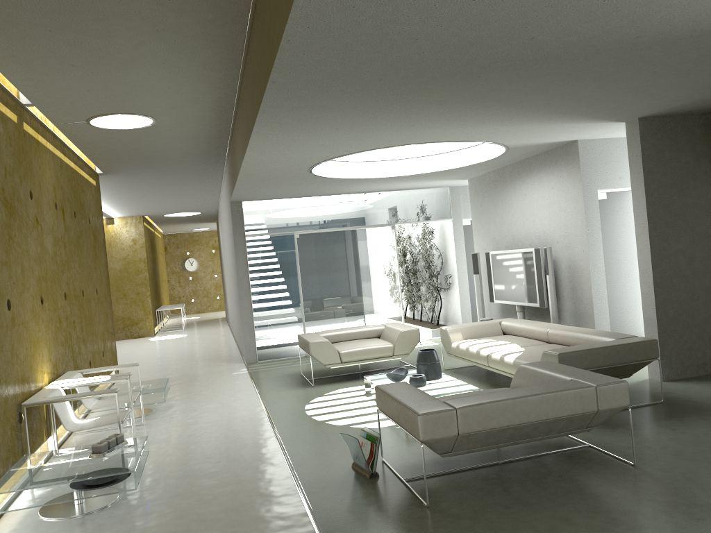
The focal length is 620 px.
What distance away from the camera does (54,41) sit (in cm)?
439

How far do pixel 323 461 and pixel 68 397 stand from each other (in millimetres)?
2106

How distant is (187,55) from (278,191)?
459 cm

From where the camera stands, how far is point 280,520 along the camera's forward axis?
376 cm

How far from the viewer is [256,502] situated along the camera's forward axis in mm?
4095

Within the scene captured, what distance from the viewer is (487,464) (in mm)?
4362

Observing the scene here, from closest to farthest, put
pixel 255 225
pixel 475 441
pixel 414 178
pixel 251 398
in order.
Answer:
pixel 475 441 → pixel 251 398 → pixel 414 178 → pixel 255 225

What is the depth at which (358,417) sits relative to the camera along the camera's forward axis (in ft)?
19.8

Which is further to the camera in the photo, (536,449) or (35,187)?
(35,187)

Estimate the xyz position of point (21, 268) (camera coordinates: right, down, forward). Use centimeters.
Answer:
(-287, 1, 529)

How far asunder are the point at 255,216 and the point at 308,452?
5890mm

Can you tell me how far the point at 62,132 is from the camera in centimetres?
700

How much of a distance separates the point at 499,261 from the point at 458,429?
18.2ft

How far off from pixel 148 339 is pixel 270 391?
952 centimetres

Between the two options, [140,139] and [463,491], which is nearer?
[463,491]

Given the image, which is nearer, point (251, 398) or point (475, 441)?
point (475, 441)

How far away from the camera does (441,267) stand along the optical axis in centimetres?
1189

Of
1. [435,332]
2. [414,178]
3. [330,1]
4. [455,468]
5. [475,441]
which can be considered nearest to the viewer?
[330,1]

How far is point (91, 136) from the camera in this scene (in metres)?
7.30

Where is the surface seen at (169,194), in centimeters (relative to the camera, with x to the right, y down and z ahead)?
(-395, -152, 1305)

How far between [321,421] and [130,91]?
3.61 meters

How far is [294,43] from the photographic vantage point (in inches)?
127

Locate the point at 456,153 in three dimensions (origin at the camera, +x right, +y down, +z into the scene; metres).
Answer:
(1.42, -1.59, 8.63)
